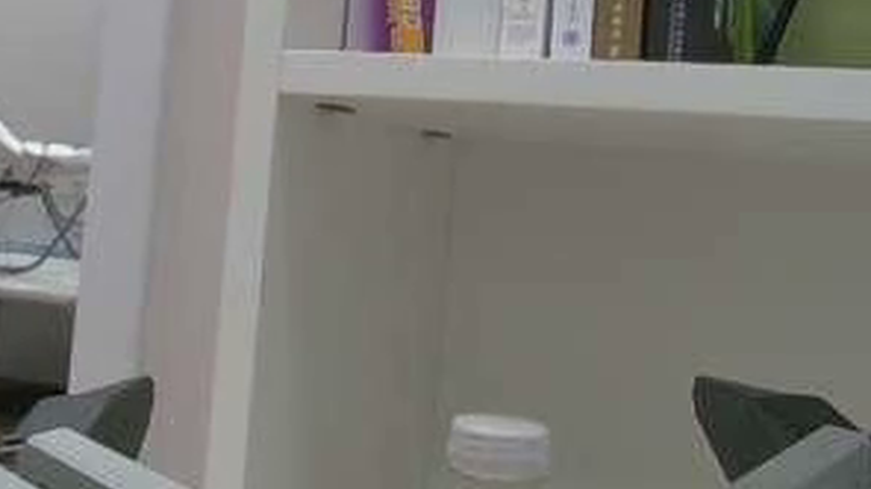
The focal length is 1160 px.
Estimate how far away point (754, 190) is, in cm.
62.1
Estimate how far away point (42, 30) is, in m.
5.00
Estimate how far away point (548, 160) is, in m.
0.66
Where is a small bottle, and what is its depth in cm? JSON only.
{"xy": [495, 455], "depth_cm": 44.4}
